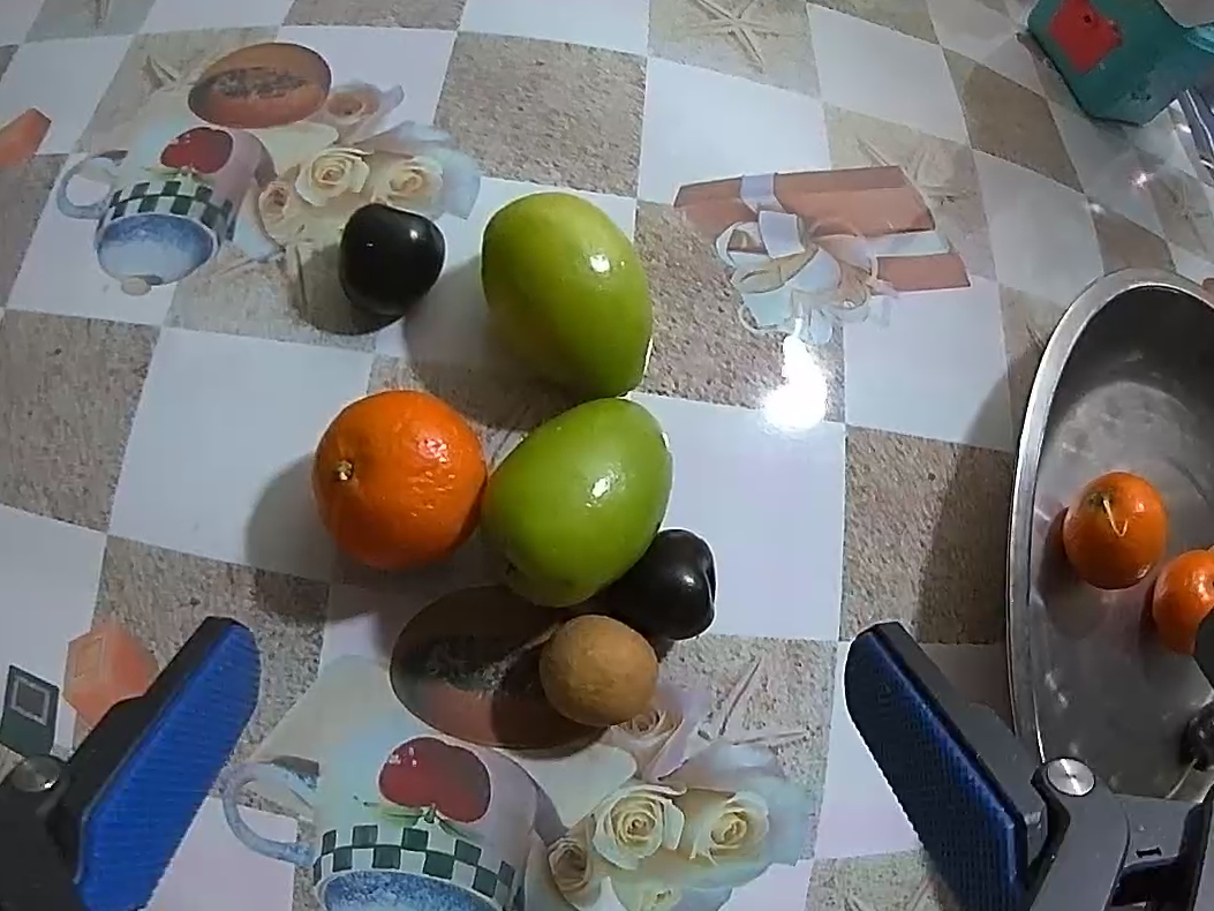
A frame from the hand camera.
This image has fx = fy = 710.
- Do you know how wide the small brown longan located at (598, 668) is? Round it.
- Somewhere near 3 cm.
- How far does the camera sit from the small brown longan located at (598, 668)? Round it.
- Roughly 15 cm from the viewpoint.
